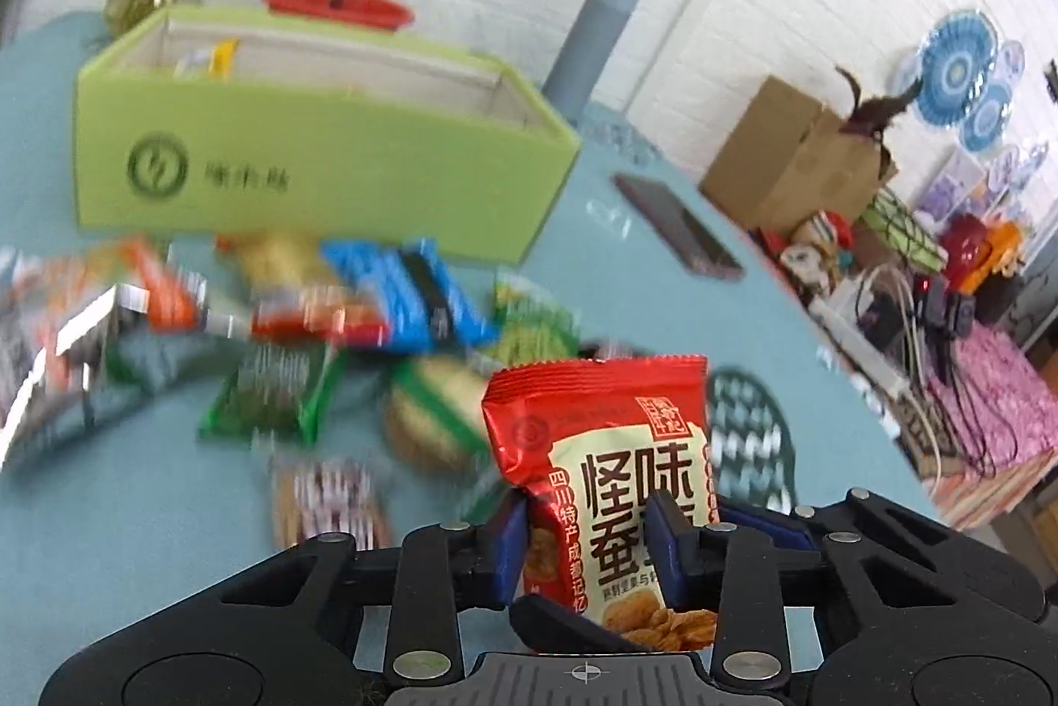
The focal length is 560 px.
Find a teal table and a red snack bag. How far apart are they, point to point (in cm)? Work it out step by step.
Teal table: pixel (116, 471), depth ≈ 14.7 cm
Red snack bag: pixel (605, 441), depth ≈ 15.0 cm
Gap in the image plane ≈ 17.8 cm
Depth gap = 15.0 − 14.7 = 0.3 cm
Straight-line distance = √(gap in the image plane² + depth gap²) = √(17.8² + 0.3²) = 17.8 cm
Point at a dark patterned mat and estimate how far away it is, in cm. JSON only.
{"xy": [748, 434], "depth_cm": 34.1}
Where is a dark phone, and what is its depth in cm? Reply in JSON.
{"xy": [676, 223], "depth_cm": 52.1}
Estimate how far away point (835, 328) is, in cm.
75.2
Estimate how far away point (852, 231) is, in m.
0.938
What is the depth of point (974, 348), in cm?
129.5
